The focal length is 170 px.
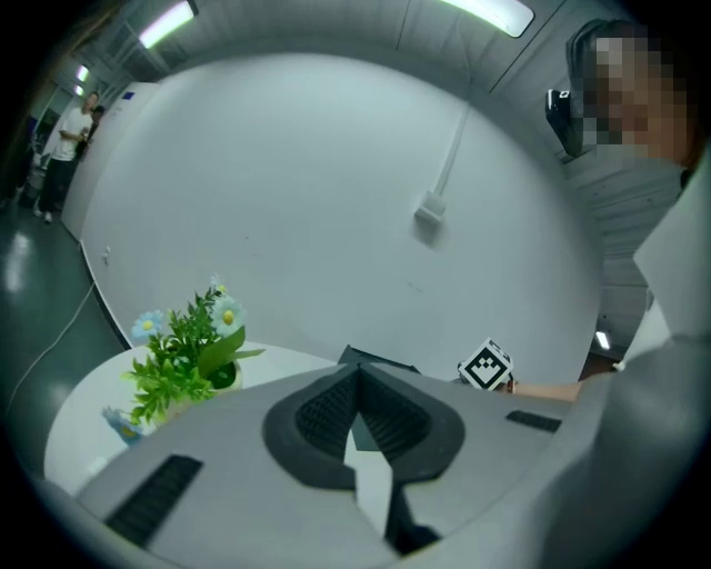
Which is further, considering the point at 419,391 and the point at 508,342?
the point at 508,342

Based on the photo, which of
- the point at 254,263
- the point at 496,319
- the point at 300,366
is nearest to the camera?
the point at 300,366

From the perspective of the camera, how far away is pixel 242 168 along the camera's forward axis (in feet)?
1.59

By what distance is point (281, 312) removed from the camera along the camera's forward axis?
1.645ft

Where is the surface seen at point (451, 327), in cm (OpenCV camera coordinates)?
(33.7, 15.6, 54.2)

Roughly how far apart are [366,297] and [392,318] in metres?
0.11

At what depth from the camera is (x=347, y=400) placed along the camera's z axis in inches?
3.50

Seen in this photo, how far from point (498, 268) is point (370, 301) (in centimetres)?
53.6

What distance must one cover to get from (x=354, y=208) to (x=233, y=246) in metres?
0.43

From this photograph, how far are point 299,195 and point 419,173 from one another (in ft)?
1.41

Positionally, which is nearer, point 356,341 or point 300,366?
point 300,366

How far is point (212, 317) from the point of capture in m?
0.11

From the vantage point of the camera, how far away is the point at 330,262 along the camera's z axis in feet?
1.67

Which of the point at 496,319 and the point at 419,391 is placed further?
the point at 496,319

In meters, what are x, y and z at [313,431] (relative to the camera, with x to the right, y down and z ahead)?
(-0.020, 0.069, 0.062)

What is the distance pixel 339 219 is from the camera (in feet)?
1.67

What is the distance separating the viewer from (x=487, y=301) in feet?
1.81

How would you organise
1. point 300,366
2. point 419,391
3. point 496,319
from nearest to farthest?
point 419,391
point 300,366
point 496,319

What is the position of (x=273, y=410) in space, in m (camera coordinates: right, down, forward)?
(-0.033, 0.051, 0.054)

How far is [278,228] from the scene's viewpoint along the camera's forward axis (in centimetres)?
49.8

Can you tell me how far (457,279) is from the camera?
21.22 inches

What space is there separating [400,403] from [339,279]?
0.46 m

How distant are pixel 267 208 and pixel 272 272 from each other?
22.0 centimetres
